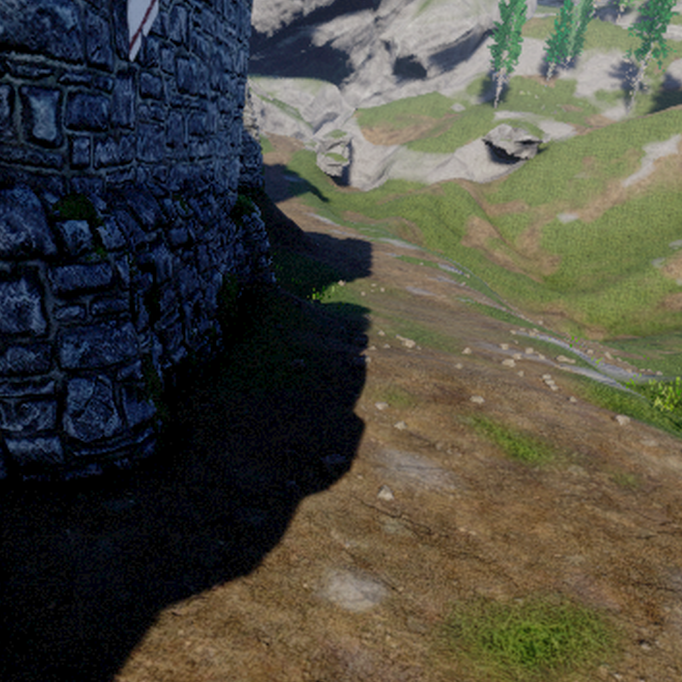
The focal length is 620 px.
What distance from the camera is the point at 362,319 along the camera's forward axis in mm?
17620

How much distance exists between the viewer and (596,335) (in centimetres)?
5011

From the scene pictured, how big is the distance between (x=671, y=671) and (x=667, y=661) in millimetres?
114

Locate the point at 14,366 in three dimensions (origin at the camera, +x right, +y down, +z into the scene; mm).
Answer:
(-3324, 285, 6257)

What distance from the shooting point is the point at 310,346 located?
12.1 m

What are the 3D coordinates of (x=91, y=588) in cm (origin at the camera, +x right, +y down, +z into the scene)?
(-211, 210, 496)

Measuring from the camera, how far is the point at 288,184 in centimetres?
6414

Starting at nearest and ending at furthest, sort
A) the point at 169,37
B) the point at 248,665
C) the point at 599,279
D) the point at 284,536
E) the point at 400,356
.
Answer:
the point at 248,665 < the point at 284,536 < the point at 169,37 < the point at 400,356 < the point at 599,279

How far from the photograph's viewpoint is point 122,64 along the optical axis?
8191 mm

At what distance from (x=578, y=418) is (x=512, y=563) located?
195 inches

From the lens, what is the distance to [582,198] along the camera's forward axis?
6821 centimetres

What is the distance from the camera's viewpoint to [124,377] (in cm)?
690

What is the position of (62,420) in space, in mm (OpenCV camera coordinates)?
(-2931, 859, 6404)

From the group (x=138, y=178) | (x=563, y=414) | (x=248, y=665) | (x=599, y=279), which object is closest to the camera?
(x=248, y=665)

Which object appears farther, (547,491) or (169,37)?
(169,37)

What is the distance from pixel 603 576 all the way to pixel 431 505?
6.53ft

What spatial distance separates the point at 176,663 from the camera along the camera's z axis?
4.31 m

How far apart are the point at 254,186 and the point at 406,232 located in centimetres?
2359

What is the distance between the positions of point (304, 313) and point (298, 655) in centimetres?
1121

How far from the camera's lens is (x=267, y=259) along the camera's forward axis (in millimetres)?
17219

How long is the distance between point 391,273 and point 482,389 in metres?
20.7

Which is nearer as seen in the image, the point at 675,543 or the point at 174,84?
the point at 675,543
